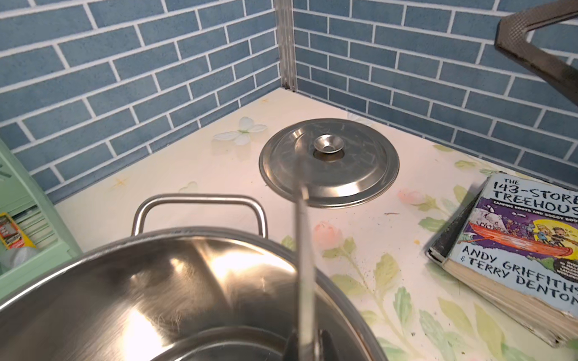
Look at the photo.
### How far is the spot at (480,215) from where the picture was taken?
about 35.6 centimetres

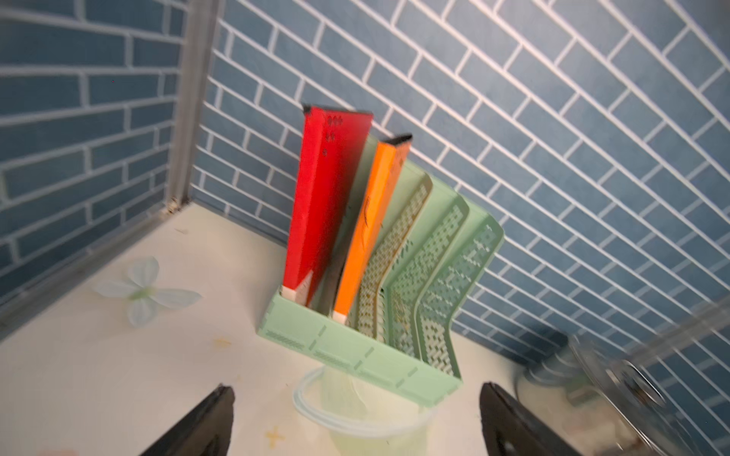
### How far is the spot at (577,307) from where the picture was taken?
about 63.0 centimetres

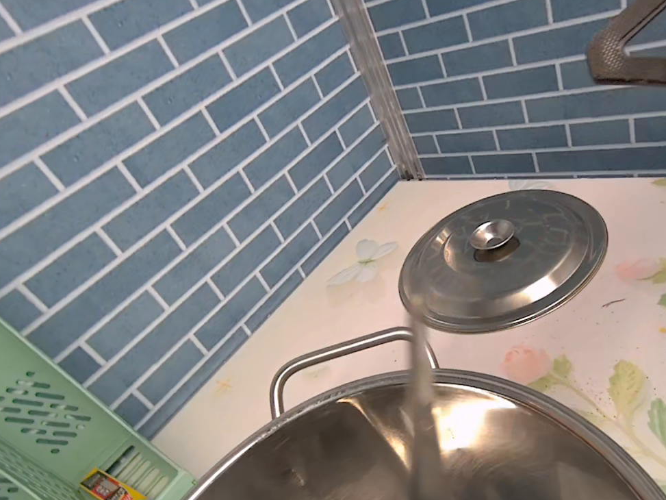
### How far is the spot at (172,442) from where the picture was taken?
about 57.3 centimetres

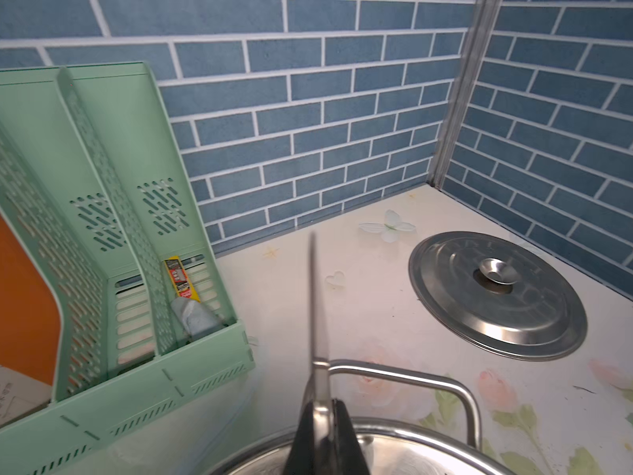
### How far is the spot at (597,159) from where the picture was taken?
about 44.2 centimetres

